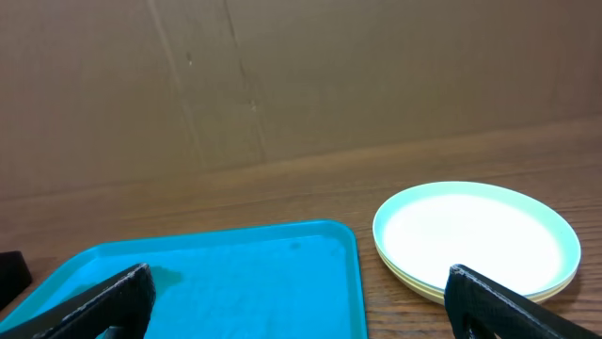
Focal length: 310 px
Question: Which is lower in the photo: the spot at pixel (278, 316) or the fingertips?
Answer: The spot at pixel (278, 316)

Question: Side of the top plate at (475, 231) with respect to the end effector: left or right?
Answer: Right

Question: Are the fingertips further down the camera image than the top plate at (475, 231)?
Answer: Yes

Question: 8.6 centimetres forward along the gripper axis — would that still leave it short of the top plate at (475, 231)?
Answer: Yes

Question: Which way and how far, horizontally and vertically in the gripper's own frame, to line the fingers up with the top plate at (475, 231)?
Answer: Right 19.9 centimetres and down 13.6 centimetres

